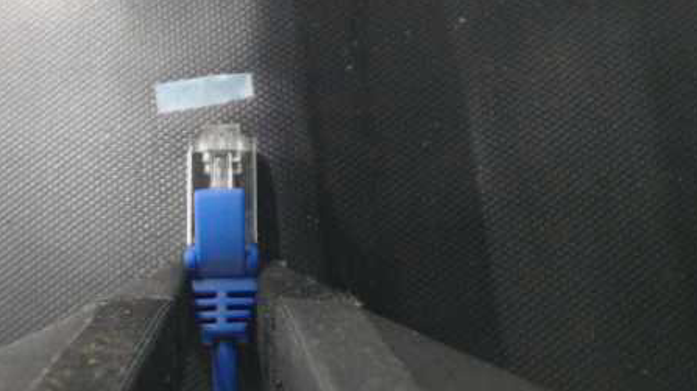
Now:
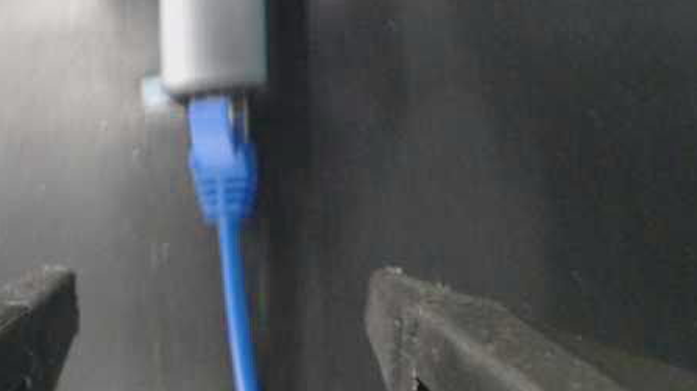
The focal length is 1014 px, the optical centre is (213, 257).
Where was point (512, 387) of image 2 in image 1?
on the gripper
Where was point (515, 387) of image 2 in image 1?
on the gripper
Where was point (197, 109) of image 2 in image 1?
moved
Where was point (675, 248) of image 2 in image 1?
out of view
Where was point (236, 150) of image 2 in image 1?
moved
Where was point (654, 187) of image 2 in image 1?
out of view
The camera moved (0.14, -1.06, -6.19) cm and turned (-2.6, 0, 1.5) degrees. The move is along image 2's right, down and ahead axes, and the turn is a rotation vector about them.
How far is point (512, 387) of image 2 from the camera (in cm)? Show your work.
Same point in image 1: it moves with the camera, so can't triangulate
Depth by eye ≈ 10.1 cm
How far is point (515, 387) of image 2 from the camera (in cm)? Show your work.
Same point in image 1: it moves with the camera, so can't triangulate
Depth by eye ≈ 10.0 cm
